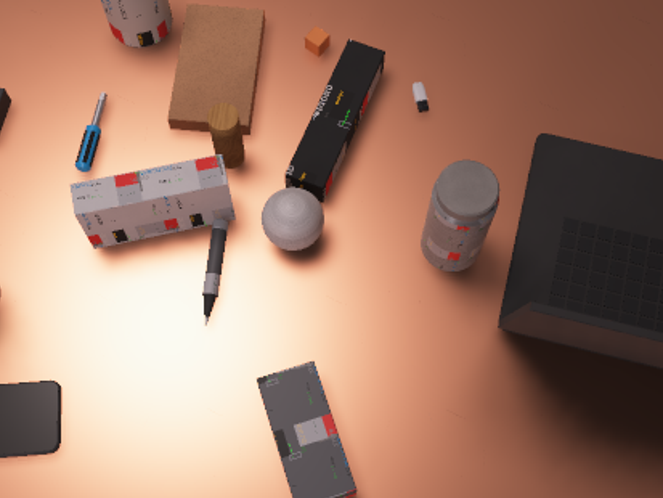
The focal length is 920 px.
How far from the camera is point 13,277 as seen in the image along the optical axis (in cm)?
98.1

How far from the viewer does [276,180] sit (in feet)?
3.38

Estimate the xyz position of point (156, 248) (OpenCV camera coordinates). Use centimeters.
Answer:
(-18.9, -0.1, 99.5)

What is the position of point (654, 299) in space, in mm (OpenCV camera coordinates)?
(341, 53, 961)

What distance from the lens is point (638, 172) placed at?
1024 mm

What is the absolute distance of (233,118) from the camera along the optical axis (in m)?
0.97

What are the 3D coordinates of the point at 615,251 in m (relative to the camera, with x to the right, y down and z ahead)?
(0.306, 0.003, 0.984)

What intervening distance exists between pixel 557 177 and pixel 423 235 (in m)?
0.17

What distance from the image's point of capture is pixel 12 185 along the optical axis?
1025 mm

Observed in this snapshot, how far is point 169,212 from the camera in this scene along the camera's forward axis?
0.96 metres

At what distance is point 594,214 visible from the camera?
3.288ft

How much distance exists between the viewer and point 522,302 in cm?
96.0

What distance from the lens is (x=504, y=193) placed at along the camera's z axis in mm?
1025

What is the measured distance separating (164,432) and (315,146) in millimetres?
344
